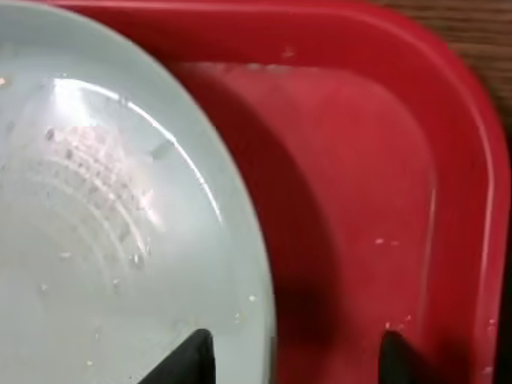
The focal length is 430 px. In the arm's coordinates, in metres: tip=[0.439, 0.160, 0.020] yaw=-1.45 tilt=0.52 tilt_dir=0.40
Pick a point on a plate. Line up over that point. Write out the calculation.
Plate: at (73, 249)
Where the gripper would land: (311, 322)
Offset right in the picture ≈ -0.071 m
Offset up in the picture ≈ 0.020 m
Picture right, in the arm's axes = (cos(yaw), sin(yaw)) = (cos(-1.45), sin(-1.45)) = (0.121, -0.993)
Picture up, in the arm's axes = (-sin(yaw), cos(yaw)) = (0.993, 0.121)
Move = offset right × picture right + offset up × picture up = -0.071 × (0.121, -0.993) + 0.020 × (0.993, 0.121) = (0.011, 0.073) m
New position = tip + move = (0.439, 0.160) + (0.011, 0.073) = (0.450, 0.233) m
Length of the move = √(0.011² + 0.073²) = 0.074 m
Lined up already (within 0.02 m)? 0.074 ≥ 0.02, so no
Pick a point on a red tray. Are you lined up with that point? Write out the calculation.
Red tray: at (345, 103)
Where the gripper would land: (311, 322)
Offset right in the picture ≈ 0.011 m
Offset up in the picture ≈ 0.062 m
Picture right, in the arm's axes = (cos(yaw), sin(yaw)) = (cos(-1.45), sin(-1.45)) = (0.121, -0.993)
Picture up, in the arm's axes = (-sin(yaw), cos(yaw)) = (0.993, 0.121)
Move = offset right × picture right + offset up × picture up = 0.011 × (0.121, -0.993) + 0.062 × (0.993, 0.121) = (0.063, -0.003) m
New position = tip + move = (0.439, 0.160) + (0.063, -0.003) = (0.502, 0.157) m
Length of the move = √(0.063² + (-0.003)²) = 0.063 m
Lined up (within 0.02 m)? 0.063 ≥ 0.02, so no
